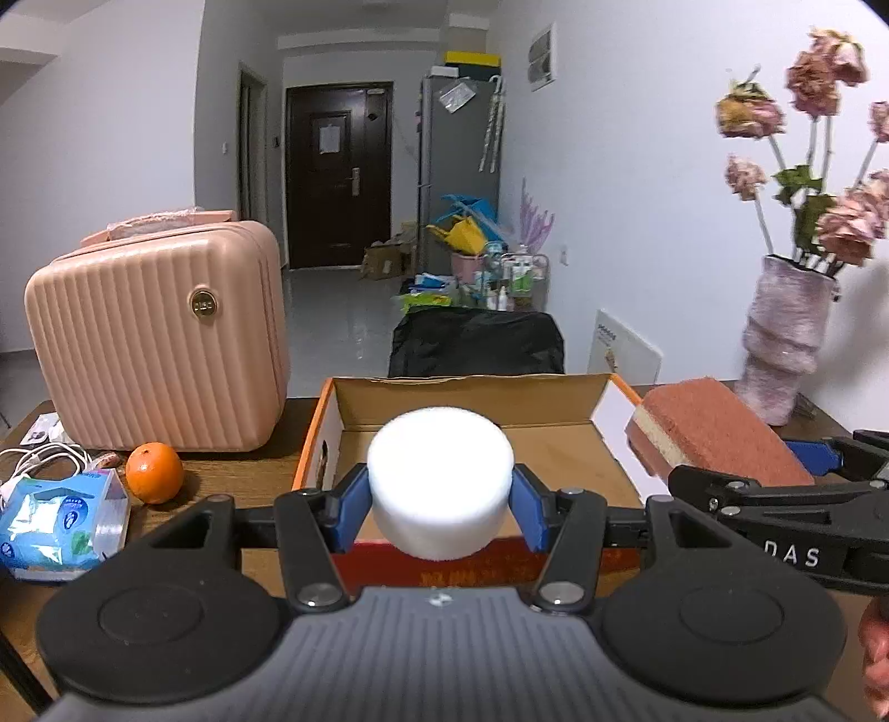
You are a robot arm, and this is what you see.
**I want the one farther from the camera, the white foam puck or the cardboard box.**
Between the white foam puck and the cardboard box, the one lying at greater depth is the cardboard box.

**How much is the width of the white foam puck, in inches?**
The real width of the white foam puck is roughly 1.9 inches.

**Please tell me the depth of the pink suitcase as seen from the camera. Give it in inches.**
In camera coordinates, the pink suitcase has a depth of 12.7 inches.

